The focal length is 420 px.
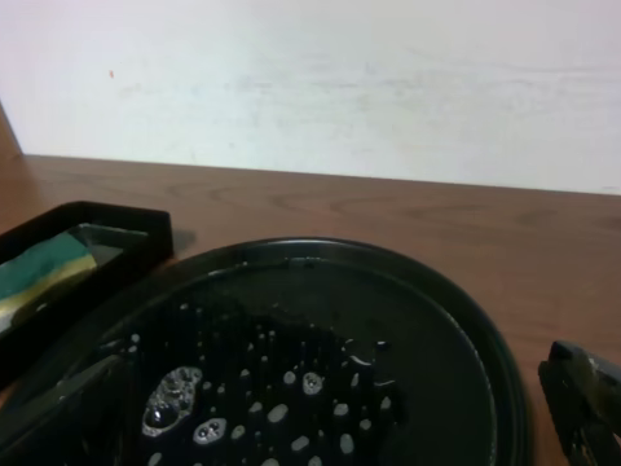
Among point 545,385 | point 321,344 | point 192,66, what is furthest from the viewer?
point 192,66

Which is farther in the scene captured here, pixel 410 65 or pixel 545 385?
pixel 410 65

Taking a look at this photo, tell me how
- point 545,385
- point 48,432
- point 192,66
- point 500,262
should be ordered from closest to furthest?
point 48,432 < point 545,385 < point 500,262 < point 192,66

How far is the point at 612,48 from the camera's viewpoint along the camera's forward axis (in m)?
0.451

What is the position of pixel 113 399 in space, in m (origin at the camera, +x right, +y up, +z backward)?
(-0.042, -0.035, -0.091)

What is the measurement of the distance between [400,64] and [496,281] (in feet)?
1.013

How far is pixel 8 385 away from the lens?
0.345 m

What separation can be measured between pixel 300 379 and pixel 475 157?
1.320ft

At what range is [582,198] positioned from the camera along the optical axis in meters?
0.518

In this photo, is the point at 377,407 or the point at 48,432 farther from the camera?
the point at 377,407

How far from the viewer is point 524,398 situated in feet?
0.877

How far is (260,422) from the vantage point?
28.6 cm

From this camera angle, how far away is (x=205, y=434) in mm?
283

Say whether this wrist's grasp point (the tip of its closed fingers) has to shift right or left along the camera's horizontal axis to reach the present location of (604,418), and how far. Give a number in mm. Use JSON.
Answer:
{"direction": "right", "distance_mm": 50}

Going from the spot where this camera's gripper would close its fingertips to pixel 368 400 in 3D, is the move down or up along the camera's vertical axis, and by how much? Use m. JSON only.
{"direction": "down", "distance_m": 0.083}

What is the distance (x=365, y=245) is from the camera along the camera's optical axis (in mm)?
432

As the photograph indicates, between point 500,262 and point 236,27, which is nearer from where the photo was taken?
point 500,262

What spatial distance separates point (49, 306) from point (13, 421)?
34.8 cm

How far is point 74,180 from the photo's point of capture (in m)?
0.760

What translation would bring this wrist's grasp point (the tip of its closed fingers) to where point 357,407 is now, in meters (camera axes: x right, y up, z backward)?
(0.029, -0.085, -0.193)

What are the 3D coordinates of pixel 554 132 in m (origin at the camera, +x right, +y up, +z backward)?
(0.307, 0.126, -0.513)

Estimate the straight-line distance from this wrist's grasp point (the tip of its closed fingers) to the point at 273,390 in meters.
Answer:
0.231

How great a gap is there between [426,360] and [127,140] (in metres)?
0.705

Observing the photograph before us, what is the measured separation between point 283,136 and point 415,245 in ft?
0.988

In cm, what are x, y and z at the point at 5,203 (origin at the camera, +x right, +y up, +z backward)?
(-49.1, 4.7, -69.1)

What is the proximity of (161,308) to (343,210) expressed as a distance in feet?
0.846

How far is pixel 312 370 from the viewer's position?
1.052 feet
